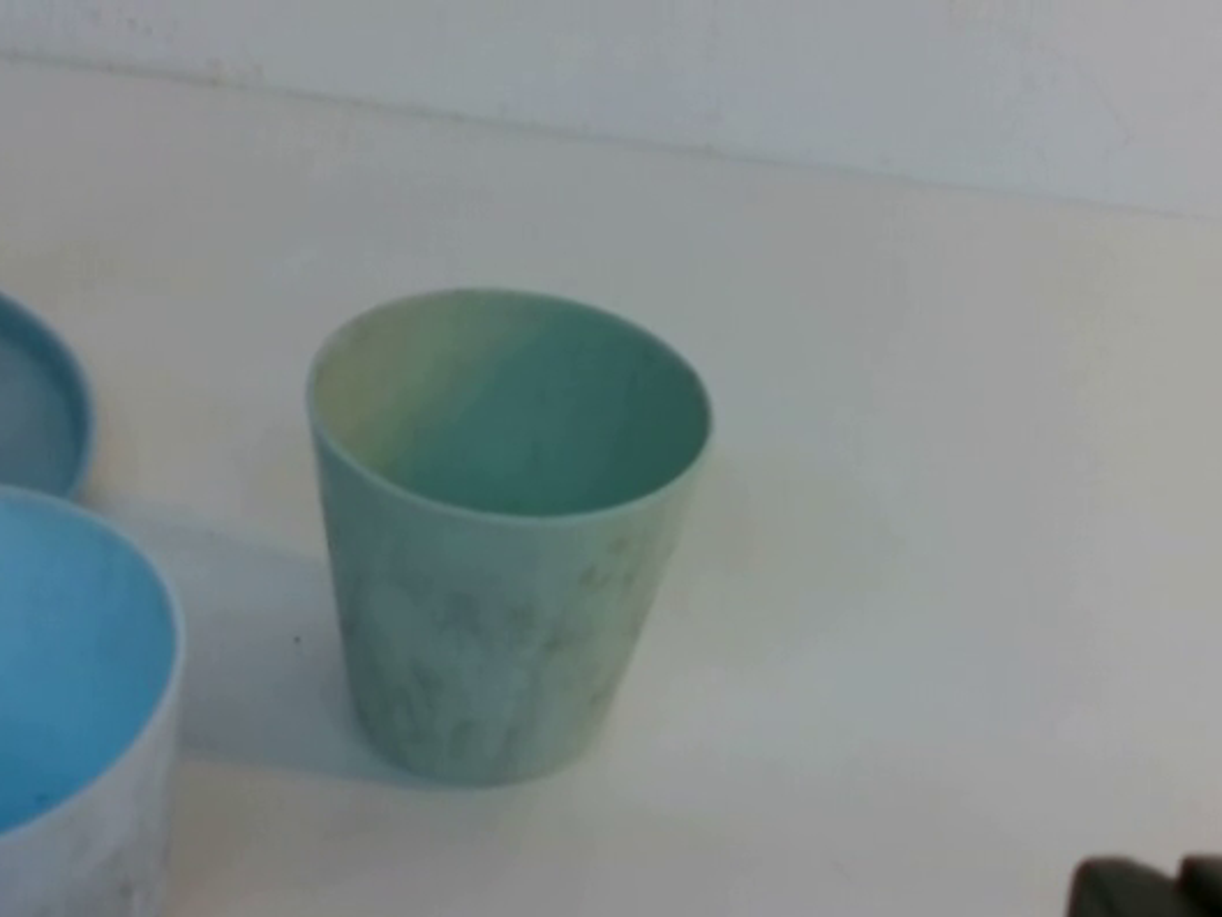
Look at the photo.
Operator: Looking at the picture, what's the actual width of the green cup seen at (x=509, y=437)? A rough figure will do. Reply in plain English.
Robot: I'd say 68 mm.
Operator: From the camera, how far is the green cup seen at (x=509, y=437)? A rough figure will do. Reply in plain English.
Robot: I'd say 319 mm.
